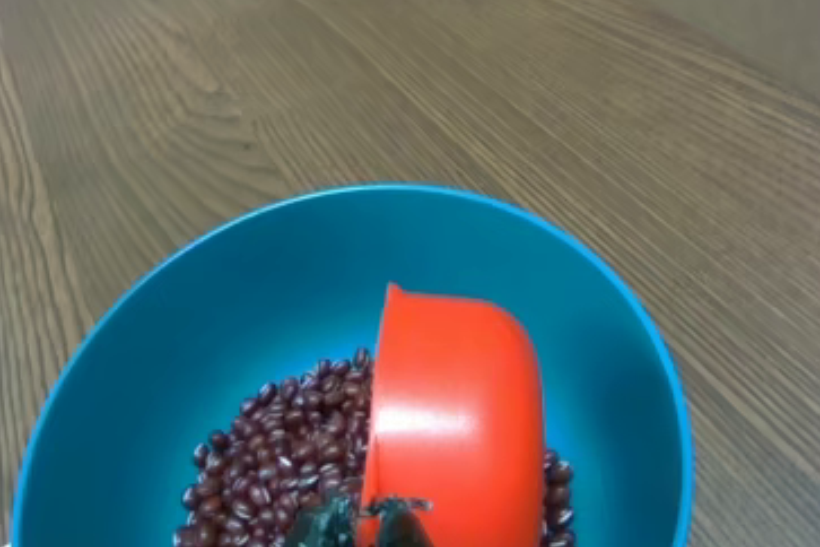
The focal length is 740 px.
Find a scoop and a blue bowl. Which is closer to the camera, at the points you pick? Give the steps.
Scoop: at (457, 419), depth ≈ 12.5 cm
Blue bowl: at (260, 301), depth ≈ 25.0 cm
Compare the depths: 12.5 < 25.0
Closer: scoop
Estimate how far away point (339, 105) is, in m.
0.439
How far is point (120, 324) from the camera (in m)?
0.220
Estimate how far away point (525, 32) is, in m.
0.455
